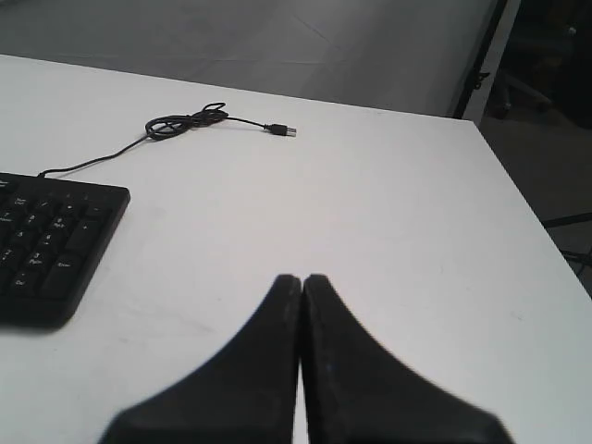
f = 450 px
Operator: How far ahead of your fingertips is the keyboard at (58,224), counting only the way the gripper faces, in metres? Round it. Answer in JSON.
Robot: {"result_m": 0.21}
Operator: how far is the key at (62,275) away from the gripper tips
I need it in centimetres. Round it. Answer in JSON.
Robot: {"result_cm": 24}
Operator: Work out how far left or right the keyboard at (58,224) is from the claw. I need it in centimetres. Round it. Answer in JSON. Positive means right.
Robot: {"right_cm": -17}
